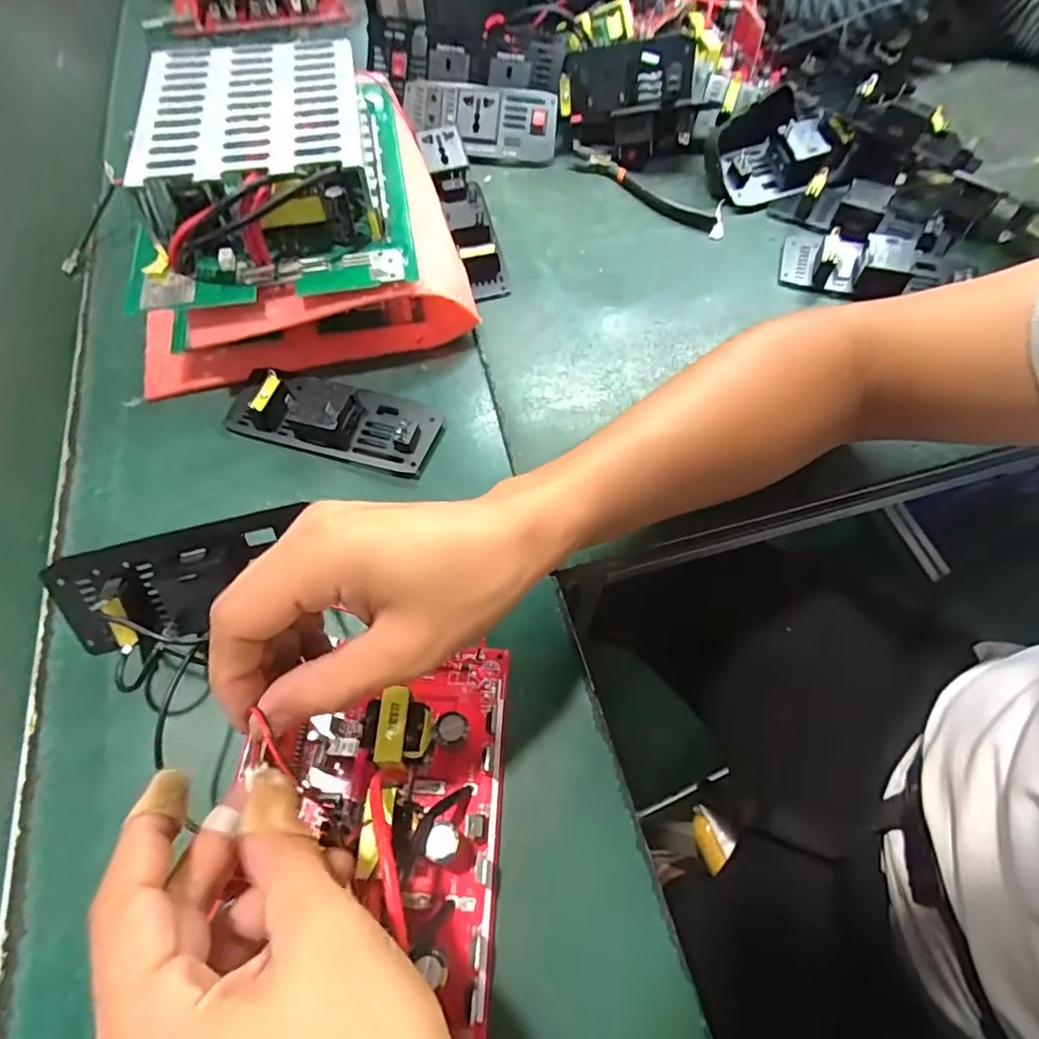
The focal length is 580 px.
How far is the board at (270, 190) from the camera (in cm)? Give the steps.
Edge pixels: (122, 177), (405, 177)
Physical span: about 19.5 cm
Apparent span = 405 - 122 = 283 px
Distance from the camera = focal length * physical span / apparent span = 580 * 19.5 / 283 = 40.0 cm
